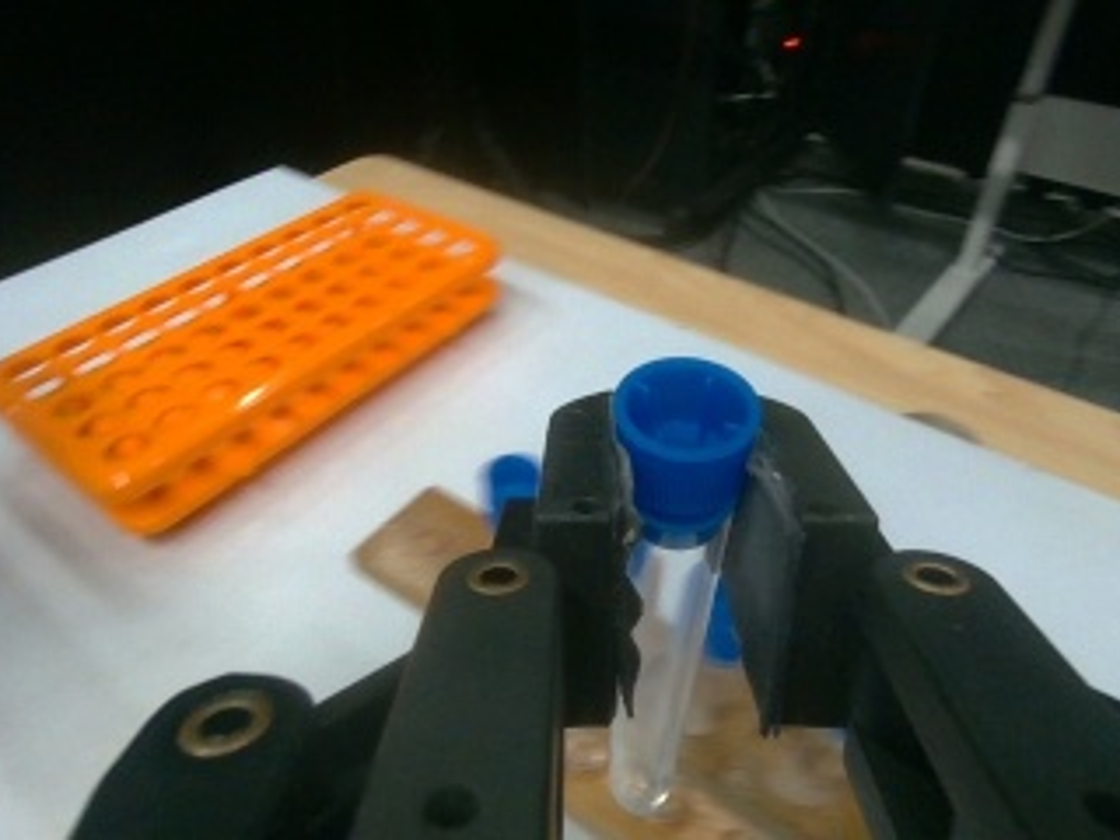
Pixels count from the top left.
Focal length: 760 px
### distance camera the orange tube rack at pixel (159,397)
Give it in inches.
14 in

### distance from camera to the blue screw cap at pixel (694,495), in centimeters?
9 cm

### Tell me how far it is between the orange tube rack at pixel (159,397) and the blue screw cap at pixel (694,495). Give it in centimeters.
33 cm

